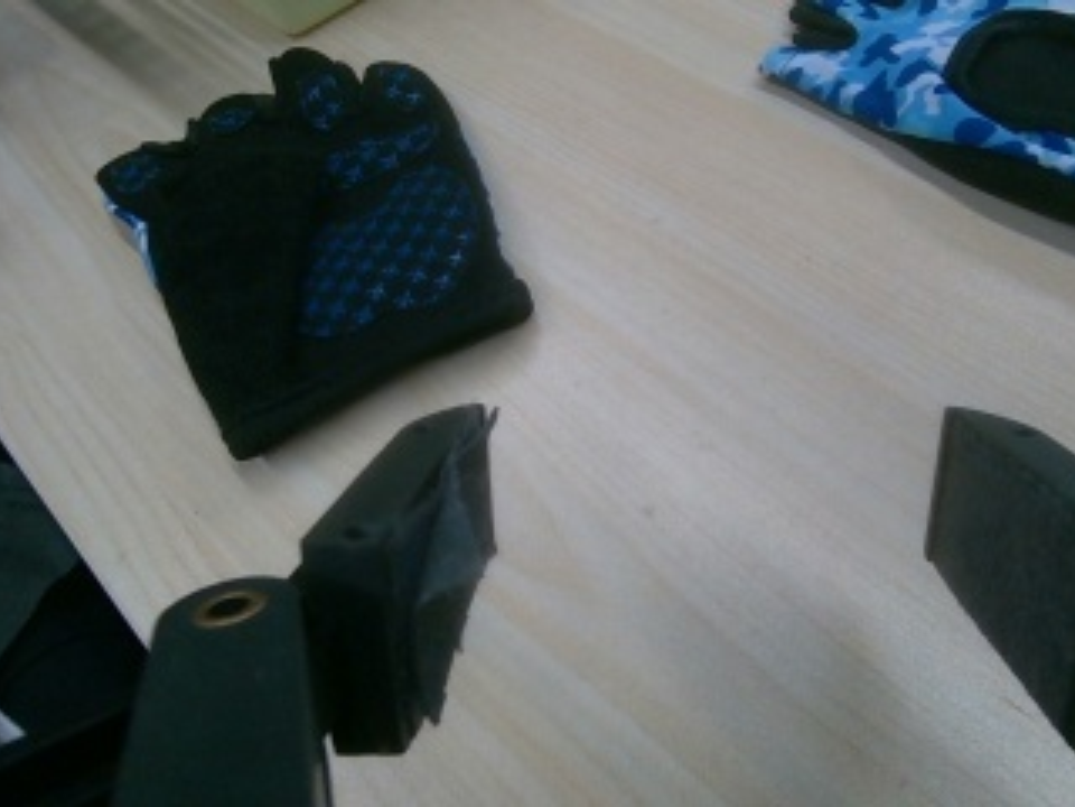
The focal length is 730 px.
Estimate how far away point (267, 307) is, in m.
0.16
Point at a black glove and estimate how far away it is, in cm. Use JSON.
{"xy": [317, 237], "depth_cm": 17.5}
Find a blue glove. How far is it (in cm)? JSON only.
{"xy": [1043, 85], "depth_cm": 18.5}
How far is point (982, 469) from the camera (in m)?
0.09
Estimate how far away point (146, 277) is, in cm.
18.7
